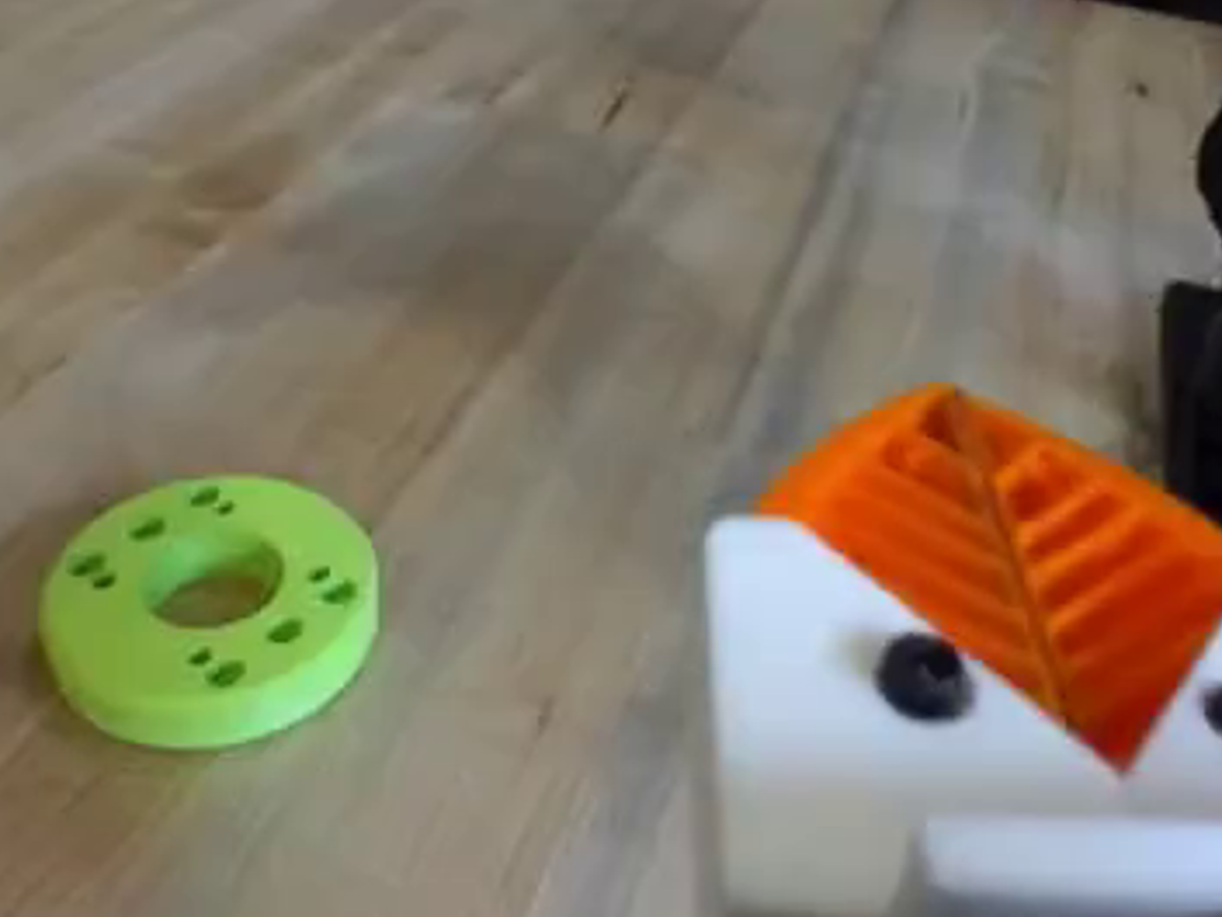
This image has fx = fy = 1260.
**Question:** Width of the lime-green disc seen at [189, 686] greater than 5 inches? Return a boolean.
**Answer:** false

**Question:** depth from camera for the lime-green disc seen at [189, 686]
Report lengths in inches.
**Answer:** 12.5 inches

